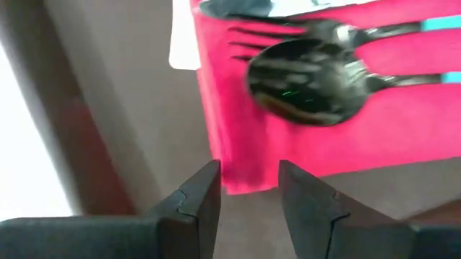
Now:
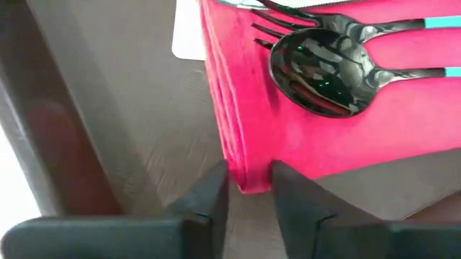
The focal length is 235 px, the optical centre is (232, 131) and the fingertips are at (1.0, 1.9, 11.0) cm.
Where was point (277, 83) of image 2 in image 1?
[254, 96]
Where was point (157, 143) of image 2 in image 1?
[158, 143]
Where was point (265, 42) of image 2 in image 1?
[246, 56]
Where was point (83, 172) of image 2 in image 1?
[96, 165]
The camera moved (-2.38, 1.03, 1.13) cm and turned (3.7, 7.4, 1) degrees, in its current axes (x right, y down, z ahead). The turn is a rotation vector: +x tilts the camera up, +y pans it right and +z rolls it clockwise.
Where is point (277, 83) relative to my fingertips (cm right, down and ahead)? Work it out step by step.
In image 1: (254, 96)
Lens distortion: small
Corrected for the turn = (254, 96) rotated by (-3.7, -7.4, -1) degrees = (223, 111)
Parallax in x = 223 - 277 = -54 px
Pixels from centre = 223 - 232 = -9 px
Depth = (focal length × move right - pixels from centre × move ahead) / parallax = (235 × (-2.38) - (-9) × 1.13) / (-54) = (-559.3 - (-10.17)) / (-54) = -549.13 / (-54) = 10.2 cm
Right of the camera = (x - centre x) × depth / focal length = (277 - 232) × 10.2 / 235 = 2.0 cm
Down from the camera = (y - centre y) × depth / focal length = (83 - 131) × 10.2 / 235 = -2.1 cm
Offset = (right, down, depth) - fingertips = (2.0, -2.1, 10.2) - (1.0, 1.9, 11.0) = (1.0, -4.0, -0.8) cm
Between the fingers? no
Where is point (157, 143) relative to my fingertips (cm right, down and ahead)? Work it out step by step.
In image 1: (158, 143)
Lens distortion: small
Corrected for the turn = (158, 143) rotated by (-3.7, -7.4, -1) degrees = (123, 161)
Parallax in x = 123 - 157 = -34 px
Pixels from centre = 123 - 232 = -109 px
Depth = (focal length × move right - pixels from centre × move ahead) / parallax = (235 × (-2.38) - (-109) × 1.13) / (-34) = (-559.3 - (-123.17)) / (-34) = -436.13 / (-34) = 12.8 cm
Right of the camera = (x - centre x) × depth / focal length = (157 - 232) × 12.8 / 235 = -4.1 cm
Down from the camera = (y - centre y) × depth / focal length = (143 - 131) × 12.8 / 235 = 0.7 cm
Offset = (right, down, depth) - fingertips = (-4.1, 0.7, 12.8) - (1.0, 1.9, 11.0) = (-5.1, -1.2, 1.8) cm
Between the fingers? no
